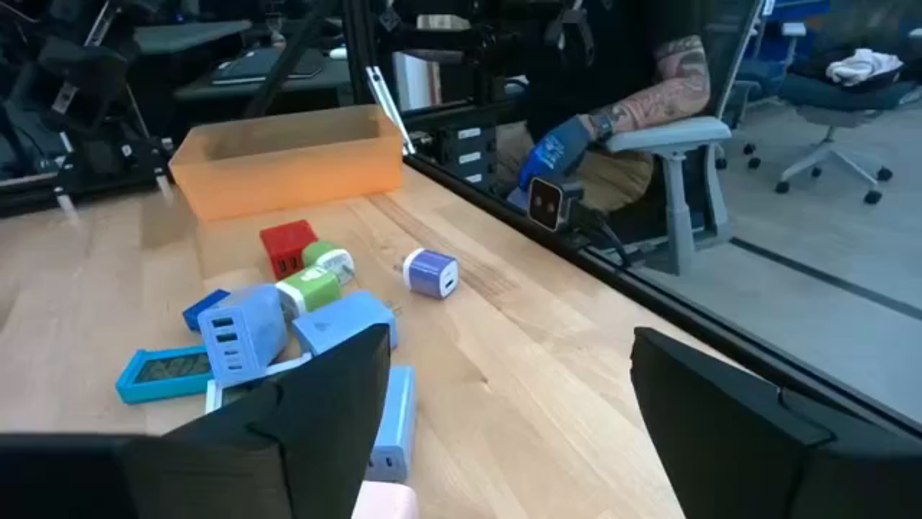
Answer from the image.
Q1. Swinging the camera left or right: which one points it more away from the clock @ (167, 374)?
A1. right

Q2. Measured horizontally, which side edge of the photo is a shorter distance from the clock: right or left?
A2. left

